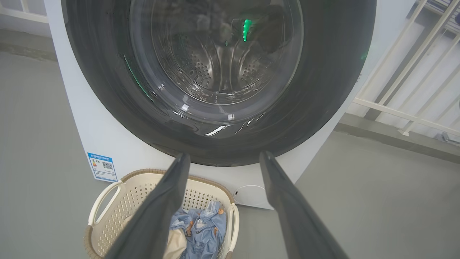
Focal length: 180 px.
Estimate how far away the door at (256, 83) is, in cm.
30.7
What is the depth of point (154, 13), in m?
0.303
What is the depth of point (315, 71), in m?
0.298
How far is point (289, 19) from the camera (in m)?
0.282
